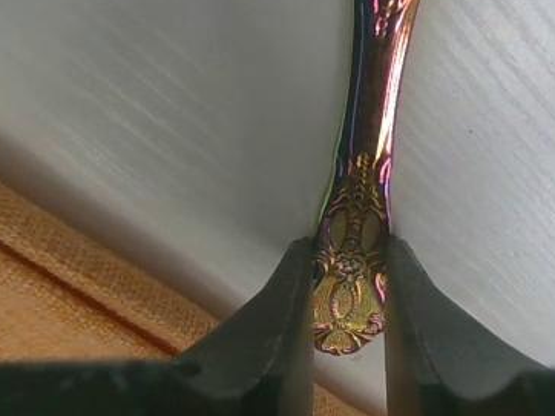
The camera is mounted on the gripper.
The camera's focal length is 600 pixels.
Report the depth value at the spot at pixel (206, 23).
118 mm.

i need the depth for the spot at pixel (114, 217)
150 mm.

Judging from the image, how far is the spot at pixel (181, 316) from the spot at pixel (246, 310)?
55 mm.

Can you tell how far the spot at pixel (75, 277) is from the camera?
140 mm.

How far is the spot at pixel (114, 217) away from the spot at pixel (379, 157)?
66 mm.

